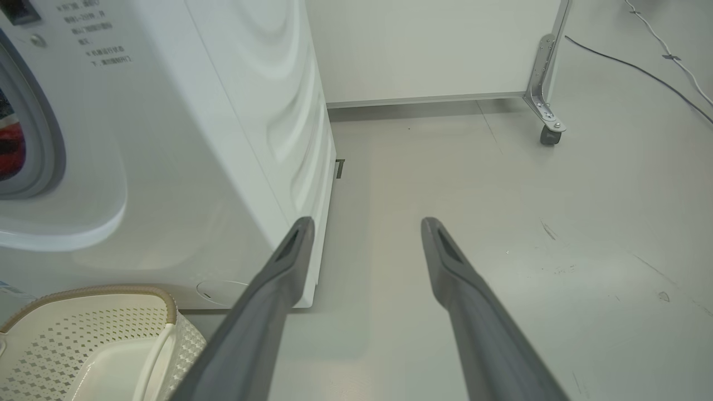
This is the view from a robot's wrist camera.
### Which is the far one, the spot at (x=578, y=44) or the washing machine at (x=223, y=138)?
the spot at (x=578, y=44)

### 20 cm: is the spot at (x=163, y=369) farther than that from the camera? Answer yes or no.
yes

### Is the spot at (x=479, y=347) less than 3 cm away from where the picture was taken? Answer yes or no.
no

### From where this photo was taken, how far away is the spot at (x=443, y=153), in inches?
29.9 in

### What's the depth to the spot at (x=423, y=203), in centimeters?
64.9 cm

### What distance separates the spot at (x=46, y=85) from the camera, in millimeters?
208 mm

